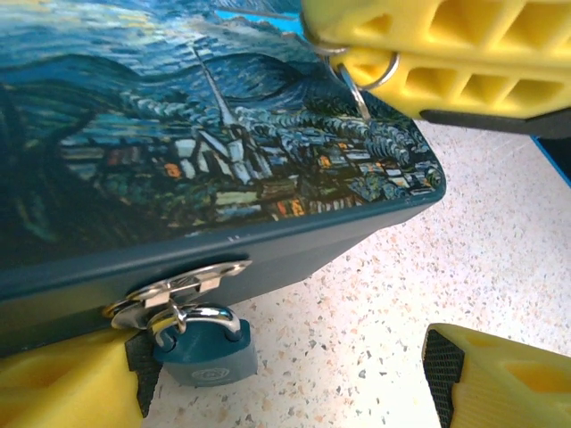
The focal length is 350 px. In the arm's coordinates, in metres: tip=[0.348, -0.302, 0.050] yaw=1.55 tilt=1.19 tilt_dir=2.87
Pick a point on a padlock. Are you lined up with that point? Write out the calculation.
Padlock: pixel (205, 348)
Spot straight below the gripper: (254, 358)
Gap right in the picture ≈ -0.020 m
Gap up in the picture ≈ -0.002 m
Picture right, in the arm's axes = (cos(yaw), sin(yaw)) = (cos(1.55), sin(1.55)) = (0.021, 1.000)
Picture up, in the arm's axes = (-sin(yaw), cos(yaw)) = (-1.000, 0.021)
Move = gap right × picture right + gap up × picture up = -0.020 × (0.021, 1.000) + (-0.002) × (-1.000, 0.021) = (0.002, -0.020) m
Goal = tip + move = (0.348, -0.302) + (0.002, -0.020) = (0.350, -0.322) m
Distance to move = √(0.002² + (-0.020)²) = 0.02010 m
Lined up (within 0.02 m)? 0.02010 ≥ 0.02, so no
